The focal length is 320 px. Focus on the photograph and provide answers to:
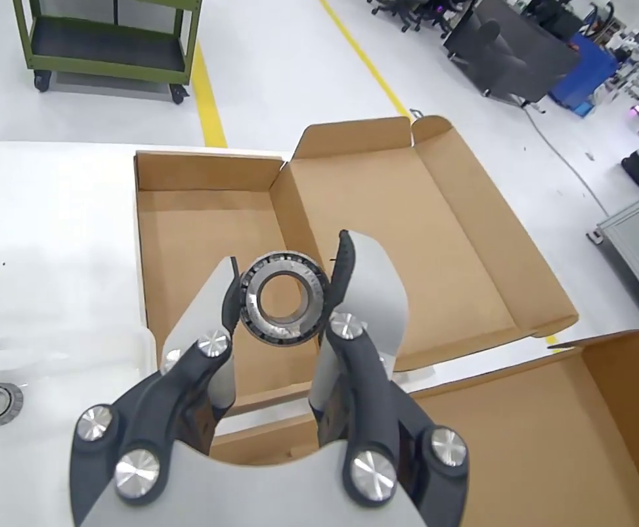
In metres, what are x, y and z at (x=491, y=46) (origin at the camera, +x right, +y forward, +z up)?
(1.642, 3.101, 2.061)

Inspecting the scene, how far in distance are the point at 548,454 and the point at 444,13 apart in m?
4.950

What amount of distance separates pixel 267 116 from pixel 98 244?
4.870 ft

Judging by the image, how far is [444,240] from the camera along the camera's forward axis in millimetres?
439

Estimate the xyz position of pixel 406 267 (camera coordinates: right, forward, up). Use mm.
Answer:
(104, 410, -6)

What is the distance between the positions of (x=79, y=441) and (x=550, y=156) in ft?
13.336

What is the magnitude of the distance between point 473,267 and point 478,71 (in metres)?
3.688

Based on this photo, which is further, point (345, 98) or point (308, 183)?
point (345, 98)

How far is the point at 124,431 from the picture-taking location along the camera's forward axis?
6.6 centimetres

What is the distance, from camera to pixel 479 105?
10.247 feet

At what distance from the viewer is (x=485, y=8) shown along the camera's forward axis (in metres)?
3.069

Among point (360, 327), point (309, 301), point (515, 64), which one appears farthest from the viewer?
point (515, 64)

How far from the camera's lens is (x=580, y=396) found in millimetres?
308

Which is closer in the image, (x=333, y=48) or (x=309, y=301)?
(x=309, y=301)

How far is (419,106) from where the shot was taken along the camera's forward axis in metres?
2.538

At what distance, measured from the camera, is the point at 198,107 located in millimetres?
1442

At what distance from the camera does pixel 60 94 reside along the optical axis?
1.136 metres

